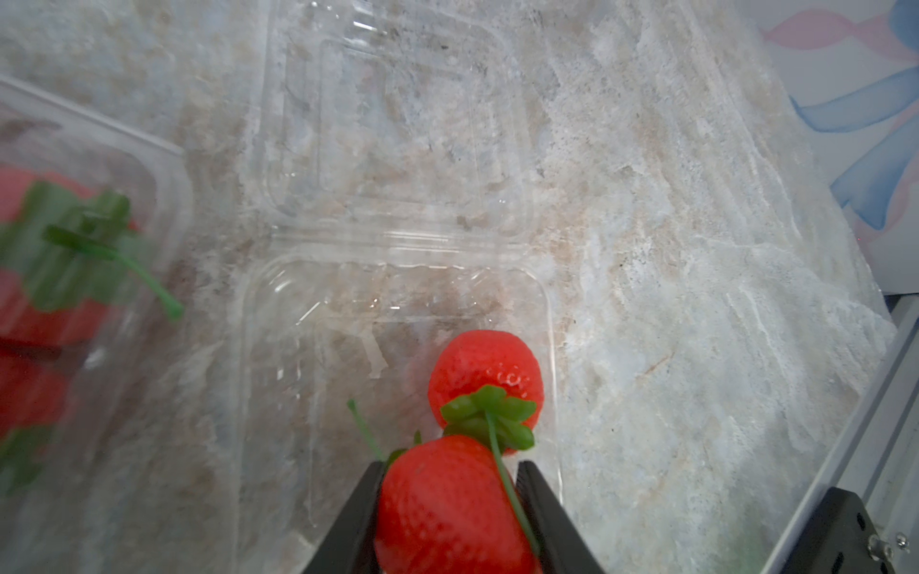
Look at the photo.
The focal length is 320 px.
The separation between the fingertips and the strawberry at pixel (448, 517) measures 2.5 cm.
